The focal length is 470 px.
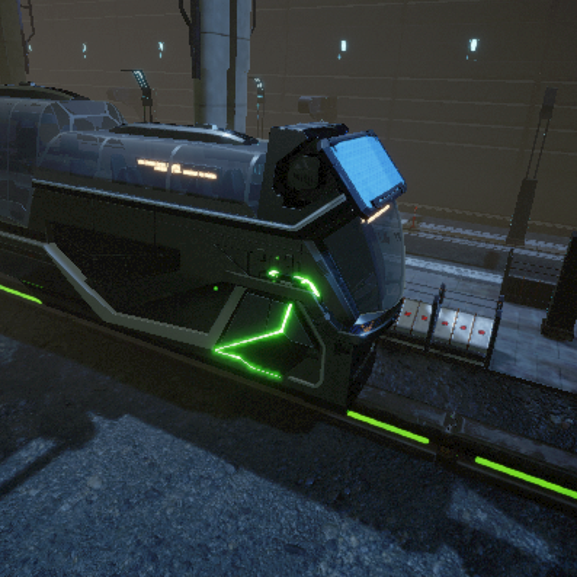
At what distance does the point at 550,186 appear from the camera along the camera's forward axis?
21.3 metres

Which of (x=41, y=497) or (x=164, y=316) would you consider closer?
(x=41, y=497)

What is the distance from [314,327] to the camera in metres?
8.30

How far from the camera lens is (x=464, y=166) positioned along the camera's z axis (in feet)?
73.9

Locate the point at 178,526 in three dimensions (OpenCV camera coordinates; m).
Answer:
(-1.74, 3.67, 7.33)

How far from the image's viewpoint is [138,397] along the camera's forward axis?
33.1 feet

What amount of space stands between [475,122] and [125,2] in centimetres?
2175

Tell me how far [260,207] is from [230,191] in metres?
2.69

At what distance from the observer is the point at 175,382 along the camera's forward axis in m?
10.7

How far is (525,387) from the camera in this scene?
32.2ft

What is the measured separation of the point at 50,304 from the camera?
1177 centimetres

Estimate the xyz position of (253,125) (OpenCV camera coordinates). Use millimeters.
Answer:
(-2092, -9526, 26471)

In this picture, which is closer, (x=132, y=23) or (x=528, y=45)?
(x=528, y=45)

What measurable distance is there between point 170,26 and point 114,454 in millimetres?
25969

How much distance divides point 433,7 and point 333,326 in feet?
63.2

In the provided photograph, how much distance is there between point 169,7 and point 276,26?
716 centimetres

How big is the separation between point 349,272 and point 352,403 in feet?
8.46

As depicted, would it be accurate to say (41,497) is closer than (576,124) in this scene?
Yes

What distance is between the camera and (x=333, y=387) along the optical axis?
8.59 metres

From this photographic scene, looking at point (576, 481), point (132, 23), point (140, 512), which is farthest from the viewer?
point (132, 23)

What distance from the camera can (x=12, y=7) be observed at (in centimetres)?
1665

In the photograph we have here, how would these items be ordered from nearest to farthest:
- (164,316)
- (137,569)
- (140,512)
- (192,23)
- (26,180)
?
(137,569)
(140,512)
(164,316)
(192,23)
(26,180)

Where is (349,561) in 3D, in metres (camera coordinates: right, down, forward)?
(0.86, 3.95, 7.08)
